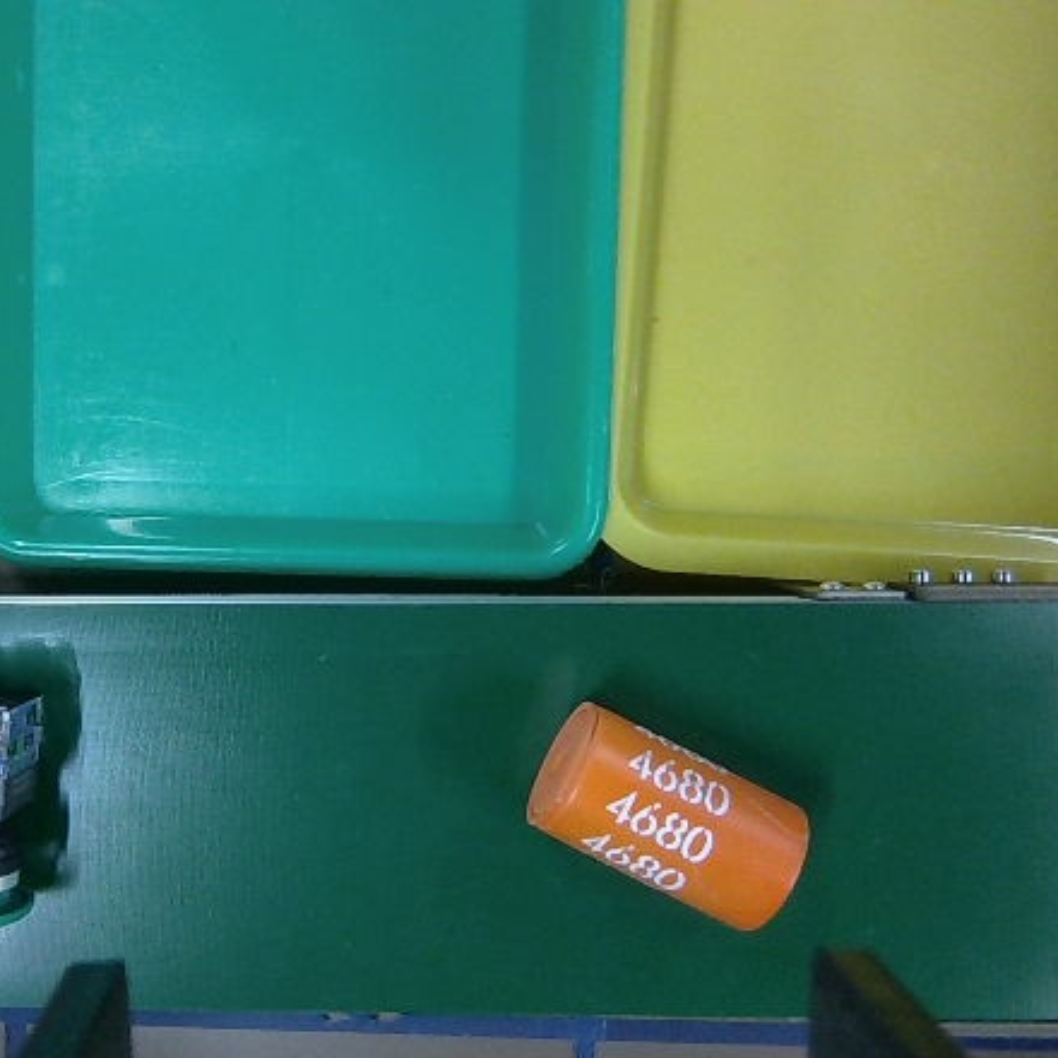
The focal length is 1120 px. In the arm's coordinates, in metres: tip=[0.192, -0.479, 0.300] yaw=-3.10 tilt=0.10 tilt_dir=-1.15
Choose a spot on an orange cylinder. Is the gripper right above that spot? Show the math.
Orange cylinder: pixel (672, 818)
Going straight down, the gripper lands at: (442, 729)
Error right in the picture ~ 0.073 m
Error up in the picture ~ -0.026 m
Picture right, in the arm's axes = (cos(yaw), sin(yaw)) = (cos(-3.10), sin(-3.10)) = (-0.999, -0.042)
Picture up, in the arm's axes = (-sin(yaw), cos(yaw)) = (0.042, -0.999)
Move = error right * picture right + error up * picture up = 0.073 * (-0.999, -0.042) + (-0.026) * (0.042, -0.999) = (-0.074, 0.023) m
Goal = tip + move = (0.192, -0.479) + (-0.074, 0.023) = (0.118, -0.456) m
Distance to move = sqrt((-0.074)**2 + 0.023**2) = 0.077 m
Lined up (within 0.02 m)? 0.077 >= 0.02, so no
